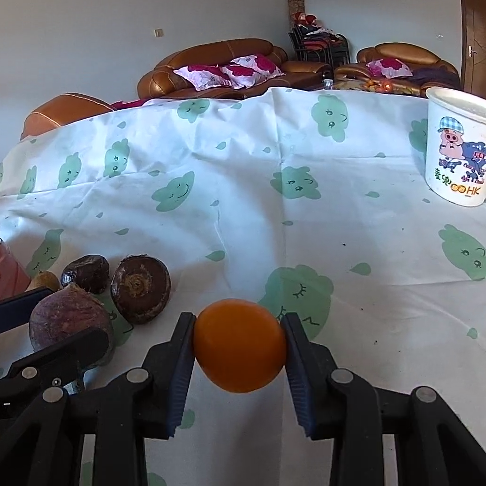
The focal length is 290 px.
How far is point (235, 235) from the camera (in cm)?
21.9
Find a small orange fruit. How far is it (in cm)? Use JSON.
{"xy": [239, 339], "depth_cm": 10.0}
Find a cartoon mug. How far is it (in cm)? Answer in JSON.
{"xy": [471, 134], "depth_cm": 16.7}
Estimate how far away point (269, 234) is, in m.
0.203
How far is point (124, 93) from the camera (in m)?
2.274
